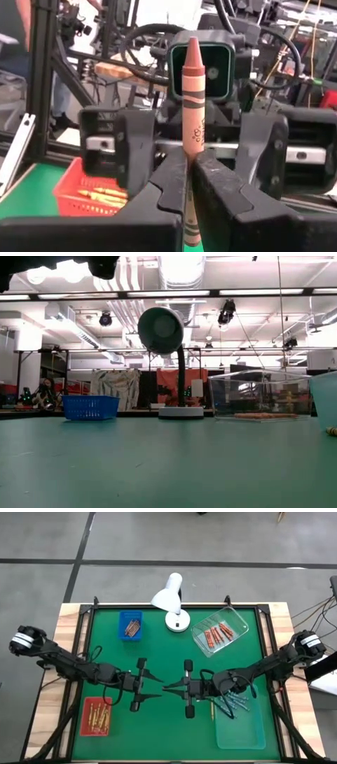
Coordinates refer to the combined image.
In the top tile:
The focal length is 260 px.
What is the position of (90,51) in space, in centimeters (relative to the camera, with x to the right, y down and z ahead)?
(-51.3, -49.2, 172.4)

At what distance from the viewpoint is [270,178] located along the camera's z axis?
0.554 feet

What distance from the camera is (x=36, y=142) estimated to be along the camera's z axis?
0.524 m

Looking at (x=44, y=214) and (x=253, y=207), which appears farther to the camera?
(x=44, y=214)

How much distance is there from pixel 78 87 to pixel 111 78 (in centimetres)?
110.8

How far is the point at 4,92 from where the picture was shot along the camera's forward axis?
283.2cm

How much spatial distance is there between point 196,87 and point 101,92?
1688 mm

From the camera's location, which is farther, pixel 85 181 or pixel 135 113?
pixel 85 181

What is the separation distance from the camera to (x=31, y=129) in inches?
19.61

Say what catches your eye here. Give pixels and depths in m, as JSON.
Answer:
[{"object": "brown-red crayon", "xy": [190, 128], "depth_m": 0.100}]

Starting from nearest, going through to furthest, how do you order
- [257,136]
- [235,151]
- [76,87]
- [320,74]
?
[257,136]
[235,151]
[76,87]
[320,74]

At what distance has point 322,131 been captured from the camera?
0.181 meters

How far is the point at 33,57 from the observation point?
0.463m

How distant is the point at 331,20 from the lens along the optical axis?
4.387 m

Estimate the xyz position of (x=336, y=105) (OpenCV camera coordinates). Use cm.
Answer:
(300.3, -37.8, 468.1)

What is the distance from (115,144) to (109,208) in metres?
0.252

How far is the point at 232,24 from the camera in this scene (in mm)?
229

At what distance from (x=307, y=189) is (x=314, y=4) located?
511.5cm
